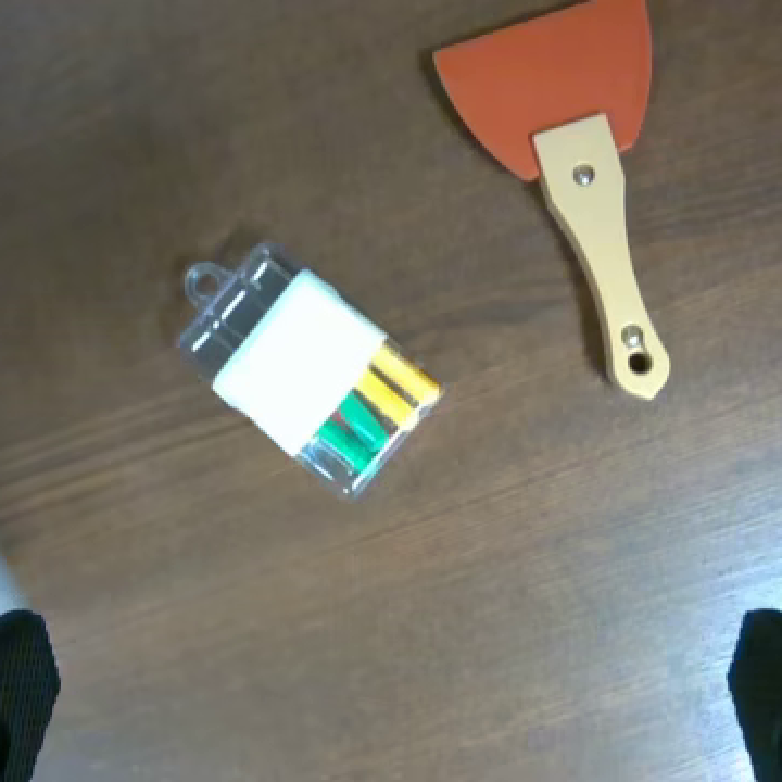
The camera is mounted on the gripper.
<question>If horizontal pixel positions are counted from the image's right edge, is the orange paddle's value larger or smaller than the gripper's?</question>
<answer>Smaller.</answer>
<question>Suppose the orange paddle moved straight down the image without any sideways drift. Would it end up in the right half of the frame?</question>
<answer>Yes.</answer>
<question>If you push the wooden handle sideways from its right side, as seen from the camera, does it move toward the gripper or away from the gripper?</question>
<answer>Toward the gripper.</answer>
